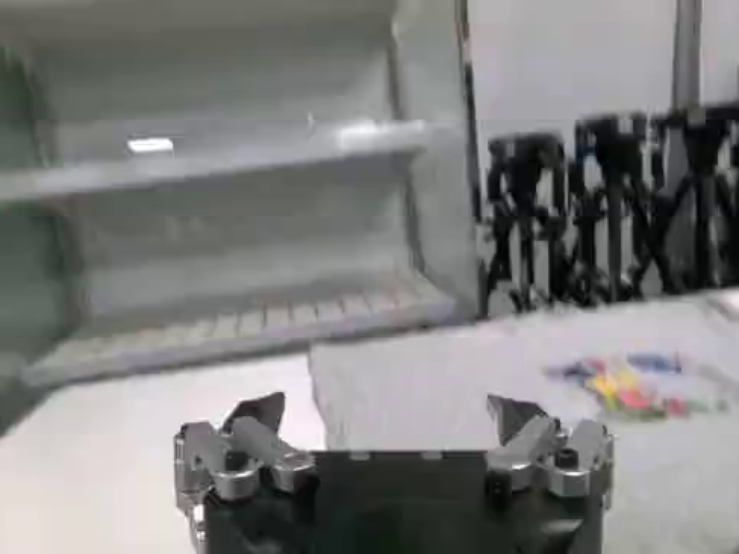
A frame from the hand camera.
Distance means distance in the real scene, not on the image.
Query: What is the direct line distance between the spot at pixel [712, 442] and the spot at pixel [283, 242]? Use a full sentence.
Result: A straight line from the spot at pixel [712, 442] to the spot at pixel [283, 242] would be 1.15m long.
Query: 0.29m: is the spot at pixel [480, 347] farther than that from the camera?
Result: yep
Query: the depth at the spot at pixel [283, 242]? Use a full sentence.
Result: The camera is separated from the spot at pixel [283, 242] by 1.39m.
